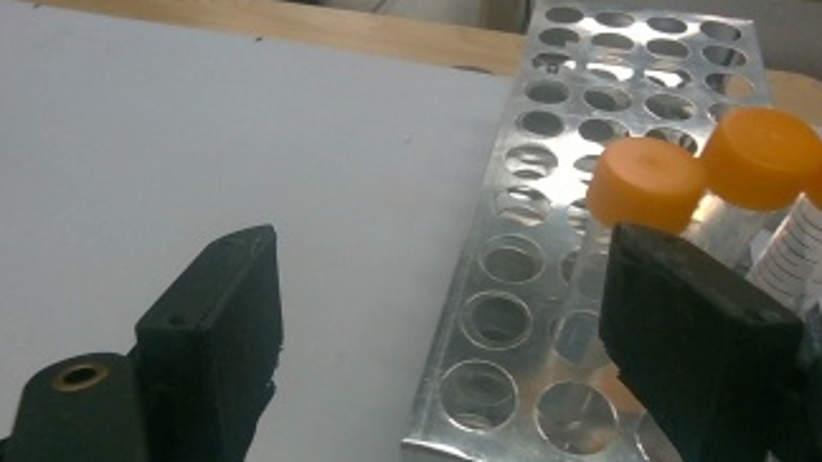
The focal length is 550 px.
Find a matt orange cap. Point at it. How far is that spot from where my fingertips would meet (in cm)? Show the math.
Where the fingertips would meet: at (446, 301), depth ≈ 11.2 cm
Matt orange cap: at (764, 151), depth ≈ 10.8 cm
Ahead = object depth − fingertip depth = 10.8 − 11.2 = -0.4 cm
Right of the fingertips ≈ 6.2 cm
Down from the fingertips ≈ -3.0 cm
Straight-line distance = √(ahead² + right² + down²) = √((-0.4)² + 6.2² + (-3.0)²) = 6.9 cm
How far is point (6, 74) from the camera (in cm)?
37.2
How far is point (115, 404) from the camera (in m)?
0.06
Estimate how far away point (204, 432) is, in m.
0.07
